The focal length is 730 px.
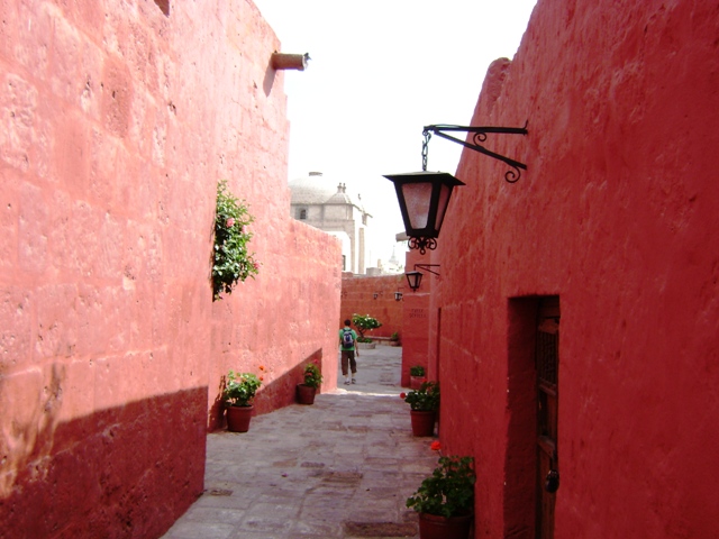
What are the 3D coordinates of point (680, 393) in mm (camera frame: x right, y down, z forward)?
(684, 265, 1562)

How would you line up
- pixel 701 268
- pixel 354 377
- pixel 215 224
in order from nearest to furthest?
pixel 701 268 → pixel 215 224 → pixel 354 377

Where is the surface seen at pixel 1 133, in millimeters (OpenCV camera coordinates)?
(-1334, -509, 2729)

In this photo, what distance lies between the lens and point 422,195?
4.11m

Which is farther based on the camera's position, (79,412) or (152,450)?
(152,450)

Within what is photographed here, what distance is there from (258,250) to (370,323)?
684 inches

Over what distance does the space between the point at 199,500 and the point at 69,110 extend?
11.3 feet

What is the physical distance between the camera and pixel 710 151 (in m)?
1.44

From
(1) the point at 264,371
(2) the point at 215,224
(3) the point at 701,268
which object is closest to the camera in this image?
(3) the point at 701,268

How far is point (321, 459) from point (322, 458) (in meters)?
0.06

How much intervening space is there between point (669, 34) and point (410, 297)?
14.5 metres

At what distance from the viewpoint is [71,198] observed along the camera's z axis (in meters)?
3.37

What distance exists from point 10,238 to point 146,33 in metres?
1.93

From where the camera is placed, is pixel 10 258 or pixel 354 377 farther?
pixel 354 377

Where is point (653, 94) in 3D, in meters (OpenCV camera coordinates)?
(0.71, -0.42, 1.76)

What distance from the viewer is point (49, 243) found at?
125 inches

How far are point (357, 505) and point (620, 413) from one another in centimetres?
412

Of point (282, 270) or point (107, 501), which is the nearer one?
point (107, 501)

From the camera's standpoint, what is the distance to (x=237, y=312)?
29.8ft

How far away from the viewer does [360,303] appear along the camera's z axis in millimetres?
28641

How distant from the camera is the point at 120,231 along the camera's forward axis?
398 cm

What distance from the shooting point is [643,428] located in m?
1.78

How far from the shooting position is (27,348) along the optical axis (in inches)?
119
